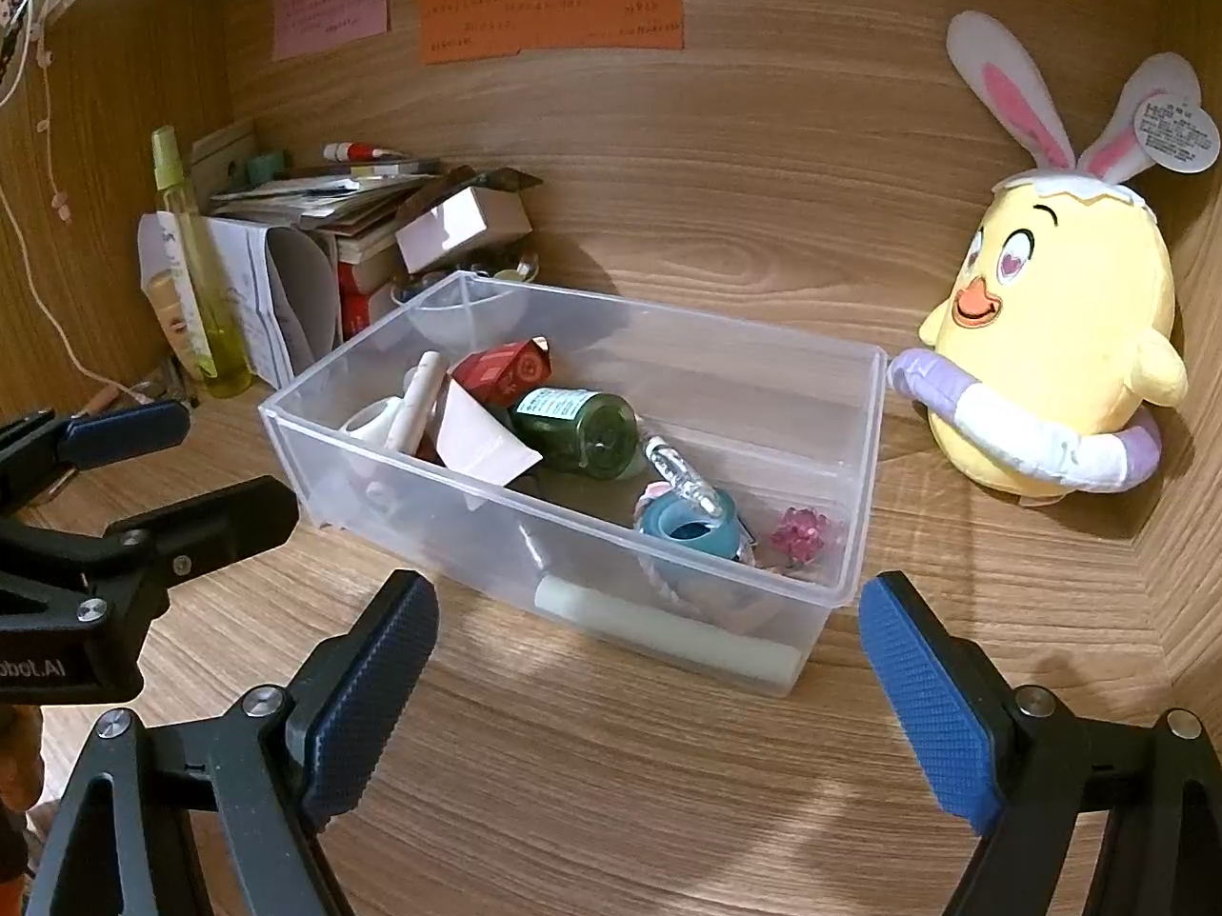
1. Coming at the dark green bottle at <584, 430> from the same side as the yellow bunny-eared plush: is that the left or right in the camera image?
Right.
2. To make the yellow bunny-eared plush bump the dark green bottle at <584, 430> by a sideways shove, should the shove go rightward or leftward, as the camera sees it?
Leftward.
